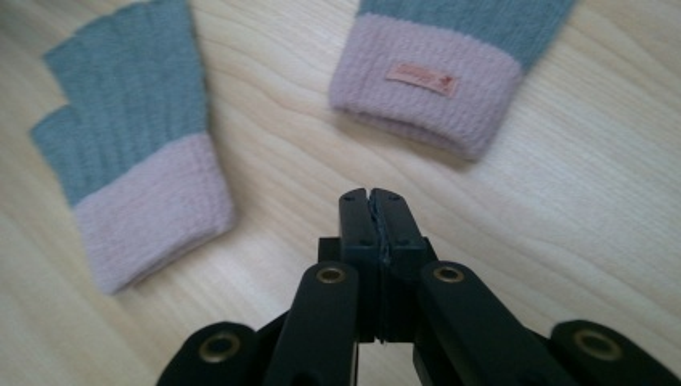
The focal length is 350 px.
Length of the straight line joining point <230, 151> and point <368, 41>, in mm? Number only.
91
What distance is there between point <188, 312> and point <277, 291>, in mm? Number only.
47
For the log: distance between point <302, 174> and point <509, 206>, in mm? Number only.
101
Work out how far point <188, 312> is from the camera's viewpoint. Give it in mm. Number only.
173
